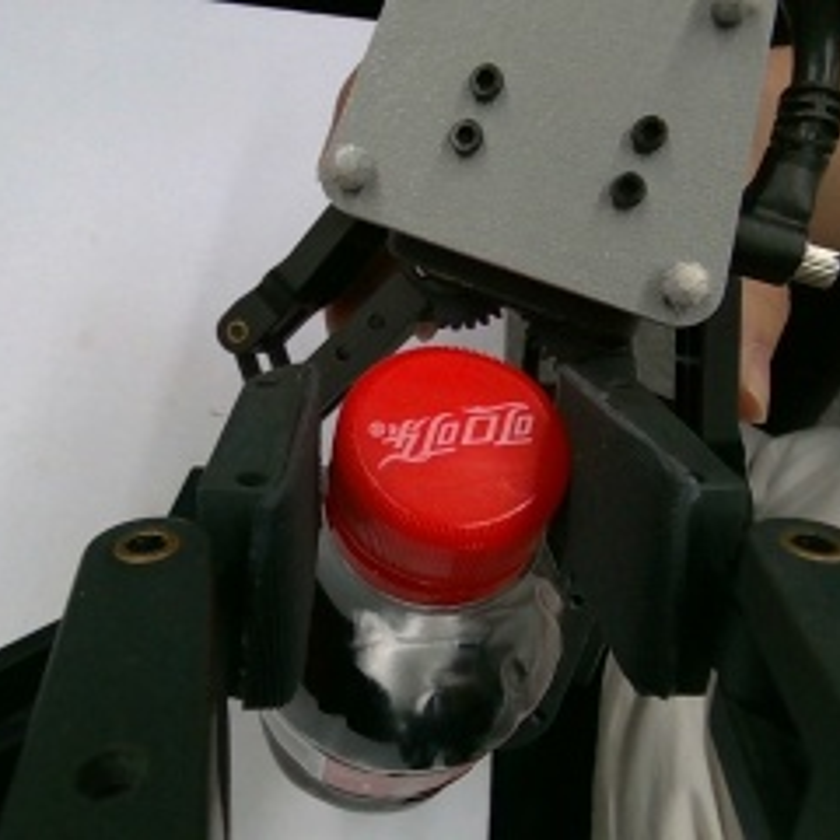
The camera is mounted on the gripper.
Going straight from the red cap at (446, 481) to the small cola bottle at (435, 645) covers 0.032 m.
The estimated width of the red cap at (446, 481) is 0.030 m.
